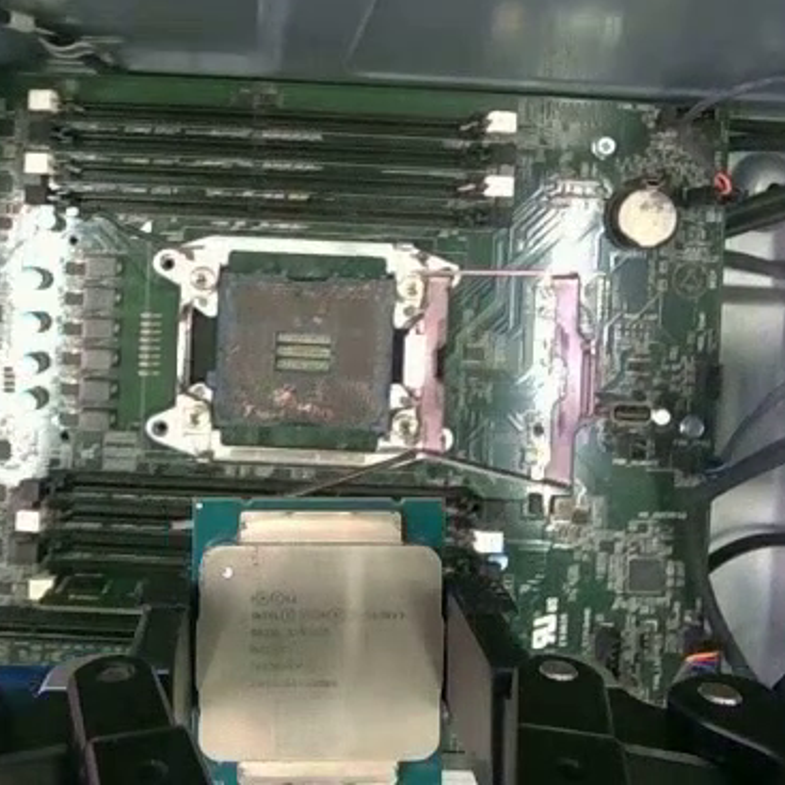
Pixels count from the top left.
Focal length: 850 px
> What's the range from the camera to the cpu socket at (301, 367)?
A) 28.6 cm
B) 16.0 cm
A
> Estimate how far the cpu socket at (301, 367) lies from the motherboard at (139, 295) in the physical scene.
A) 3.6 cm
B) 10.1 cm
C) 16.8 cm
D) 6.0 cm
D
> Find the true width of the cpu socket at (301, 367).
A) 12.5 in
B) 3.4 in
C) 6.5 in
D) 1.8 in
B
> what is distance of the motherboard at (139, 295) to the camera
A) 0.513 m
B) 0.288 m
B
